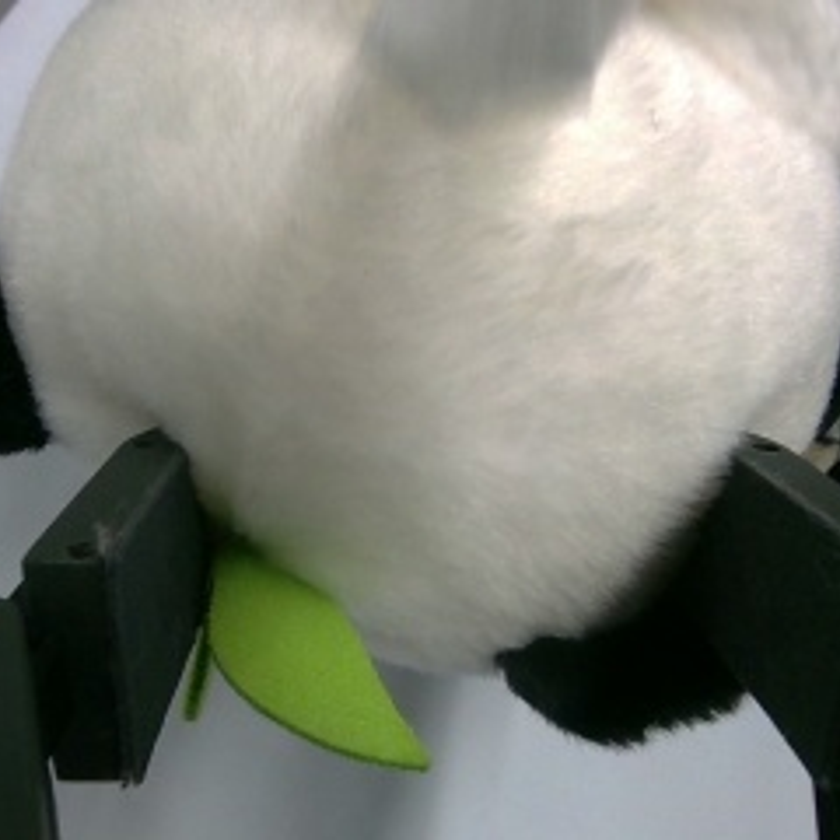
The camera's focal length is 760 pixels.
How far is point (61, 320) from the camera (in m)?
0.089
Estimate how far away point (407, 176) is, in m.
0.078
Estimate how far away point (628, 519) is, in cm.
8.0
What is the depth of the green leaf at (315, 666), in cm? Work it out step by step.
True size ≈ 1.3 cm
Endpoints: (266, 716), (353, 630)
Size in pixels = √((353 − 266)² + (716 − 630)²) = 122 px
Distance = focal length × true size ÷ size in pixels = 760 × 1.3 ÷ 122 = 8.1 cm
